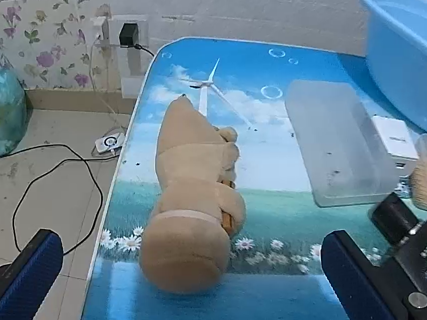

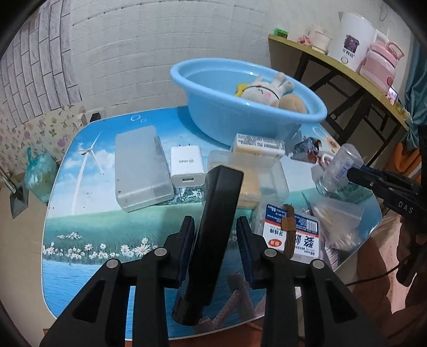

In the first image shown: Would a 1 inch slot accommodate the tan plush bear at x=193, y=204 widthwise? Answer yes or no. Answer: No
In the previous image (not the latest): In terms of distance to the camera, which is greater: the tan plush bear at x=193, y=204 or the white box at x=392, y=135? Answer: The white box
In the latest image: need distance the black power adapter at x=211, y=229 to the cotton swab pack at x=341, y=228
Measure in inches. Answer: 6.7 inches
